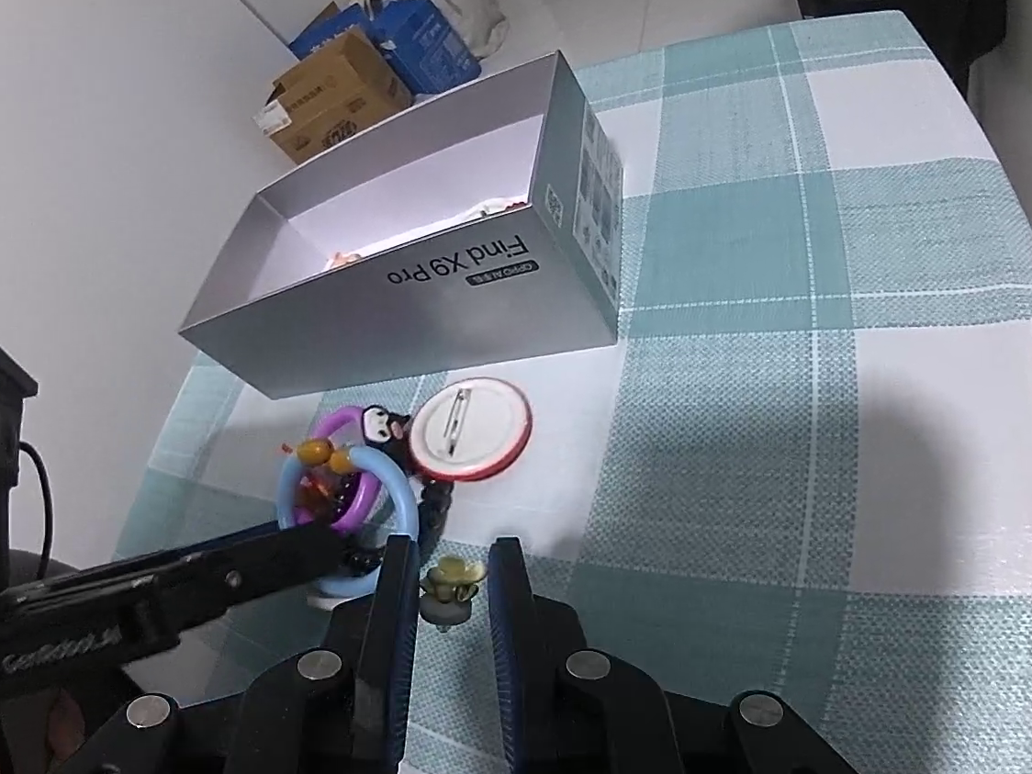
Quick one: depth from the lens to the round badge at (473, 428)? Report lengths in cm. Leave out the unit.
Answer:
19
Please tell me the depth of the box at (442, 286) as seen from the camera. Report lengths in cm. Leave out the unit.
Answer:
17
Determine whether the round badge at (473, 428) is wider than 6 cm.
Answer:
No.
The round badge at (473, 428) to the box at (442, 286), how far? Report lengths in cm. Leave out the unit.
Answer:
5
